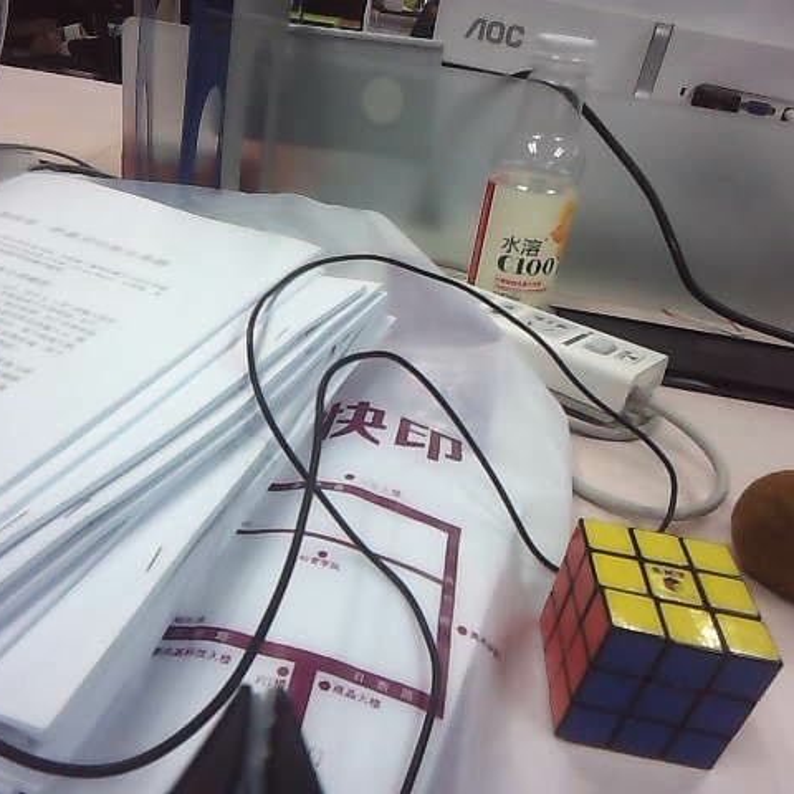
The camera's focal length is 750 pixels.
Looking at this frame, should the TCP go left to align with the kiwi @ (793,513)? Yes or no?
No
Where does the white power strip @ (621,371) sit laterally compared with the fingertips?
From here, 17.1 cm to the right.
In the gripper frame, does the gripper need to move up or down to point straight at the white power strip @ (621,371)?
It's down in the gripper's frame.
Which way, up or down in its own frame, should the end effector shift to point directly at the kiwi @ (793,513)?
The gripper should go down.
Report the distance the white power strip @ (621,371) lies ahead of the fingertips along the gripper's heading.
The white power strip @ (621,371): 32.5 cm.
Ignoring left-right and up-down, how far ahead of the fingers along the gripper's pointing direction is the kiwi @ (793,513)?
20.5 cm.
